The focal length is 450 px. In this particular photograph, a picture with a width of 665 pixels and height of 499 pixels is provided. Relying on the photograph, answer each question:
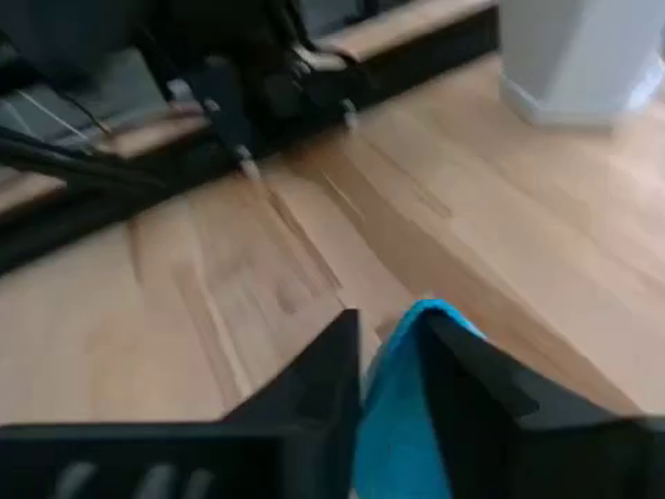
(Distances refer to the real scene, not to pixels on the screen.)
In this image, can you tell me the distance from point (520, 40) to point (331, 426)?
0.390 meters

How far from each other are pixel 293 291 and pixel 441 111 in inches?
9.35

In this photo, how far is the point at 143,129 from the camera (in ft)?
1.650

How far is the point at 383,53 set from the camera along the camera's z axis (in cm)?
48.1

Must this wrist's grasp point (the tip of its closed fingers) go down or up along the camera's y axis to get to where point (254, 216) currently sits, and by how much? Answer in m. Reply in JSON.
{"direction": "up", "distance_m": 0.046}

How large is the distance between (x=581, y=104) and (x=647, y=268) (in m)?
0.155

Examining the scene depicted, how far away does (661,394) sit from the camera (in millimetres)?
221

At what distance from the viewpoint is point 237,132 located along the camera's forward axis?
1.320 feet

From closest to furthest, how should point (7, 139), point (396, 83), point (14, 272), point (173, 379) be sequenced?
point (173, 379) → point (7, 139) → point (14, 272) → point (396, 83)

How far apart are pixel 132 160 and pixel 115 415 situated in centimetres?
21.9

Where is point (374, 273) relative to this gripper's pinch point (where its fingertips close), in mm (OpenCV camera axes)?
(15, -2, 202)

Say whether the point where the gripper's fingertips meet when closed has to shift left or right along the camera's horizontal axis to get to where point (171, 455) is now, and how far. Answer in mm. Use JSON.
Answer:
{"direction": "left", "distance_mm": 27}

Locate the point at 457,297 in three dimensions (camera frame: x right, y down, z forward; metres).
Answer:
(0.080, 0.030, 0.284)

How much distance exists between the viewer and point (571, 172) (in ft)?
1.116

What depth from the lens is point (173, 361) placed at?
29.4 centimetres

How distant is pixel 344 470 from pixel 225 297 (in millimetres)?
264

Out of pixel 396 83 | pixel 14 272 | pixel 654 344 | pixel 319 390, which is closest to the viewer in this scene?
pixel 319 390

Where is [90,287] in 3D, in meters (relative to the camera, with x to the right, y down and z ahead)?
(-0.188, 0.030, 0.355)

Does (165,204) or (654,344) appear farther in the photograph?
(165,204)

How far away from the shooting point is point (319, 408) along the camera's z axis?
0.061m

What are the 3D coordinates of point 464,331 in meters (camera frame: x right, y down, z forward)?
(0.026, 0.016, 0.089)

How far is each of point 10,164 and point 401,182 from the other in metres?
0.292

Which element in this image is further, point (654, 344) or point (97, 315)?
point (97, 315)

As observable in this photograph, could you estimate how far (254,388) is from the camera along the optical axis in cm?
26.9

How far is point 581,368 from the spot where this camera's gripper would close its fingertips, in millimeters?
183

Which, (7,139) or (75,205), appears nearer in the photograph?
(7,139)

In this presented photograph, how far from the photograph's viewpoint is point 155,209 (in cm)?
40.6
